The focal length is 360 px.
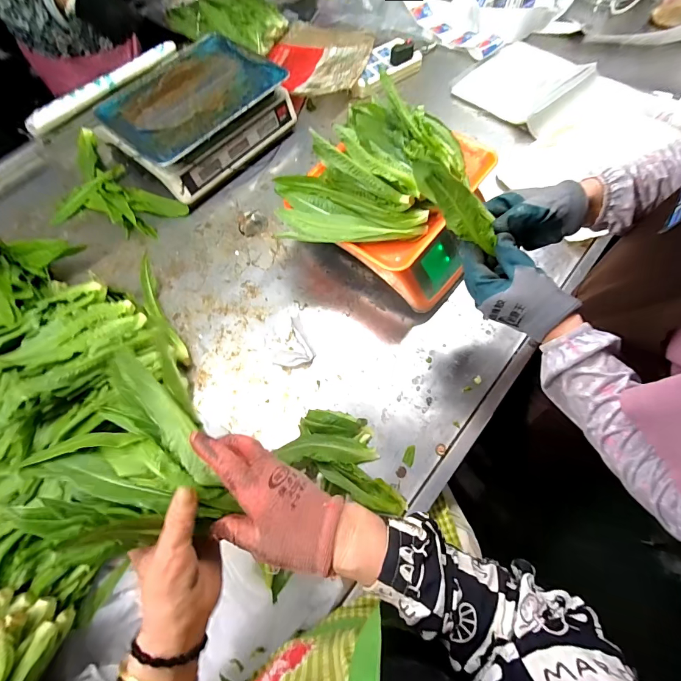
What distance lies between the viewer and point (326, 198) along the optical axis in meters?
0.532

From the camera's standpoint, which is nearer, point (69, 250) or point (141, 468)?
point (141, 468)

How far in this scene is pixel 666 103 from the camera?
758mm

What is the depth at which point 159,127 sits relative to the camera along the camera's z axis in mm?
678

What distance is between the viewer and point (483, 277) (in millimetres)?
394

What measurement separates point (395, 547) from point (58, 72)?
138.2cm

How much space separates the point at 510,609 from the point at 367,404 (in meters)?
0.305

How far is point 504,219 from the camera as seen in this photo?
40.6 cm

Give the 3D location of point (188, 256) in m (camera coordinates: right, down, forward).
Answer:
(-0.288, -0.160, 0.675)

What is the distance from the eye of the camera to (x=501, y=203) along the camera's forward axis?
43.2cm

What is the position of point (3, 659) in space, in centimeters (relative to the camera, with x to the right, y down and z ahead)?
(-32.9, 31.2, 34.8)

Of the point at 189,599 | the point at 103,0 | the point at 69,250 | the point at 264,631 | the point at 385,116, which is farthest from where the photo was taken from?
the point at 103,0

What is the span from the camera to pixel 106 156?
0.812 m

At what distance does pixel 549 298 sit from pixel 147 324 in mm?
560

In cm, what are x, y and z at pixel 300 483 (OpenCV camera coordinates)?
(-3.7, 13.1, 32.8)

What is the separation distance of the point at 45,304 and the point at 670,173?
838 millimetres

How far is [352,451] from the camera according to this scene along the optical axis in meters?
0.508

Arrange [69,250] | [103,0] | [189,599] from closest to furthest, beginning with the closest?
[189,599]
[69,250]
[103,0]

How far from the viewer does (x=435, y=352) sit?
581 millimetres

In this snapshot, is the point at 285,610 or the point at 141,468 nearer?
the point at 141,468

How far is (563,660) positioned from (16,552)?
0.556m

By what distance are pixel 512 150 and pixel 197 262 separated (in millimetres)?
674

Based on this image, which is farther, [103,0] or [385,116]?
[103,0]
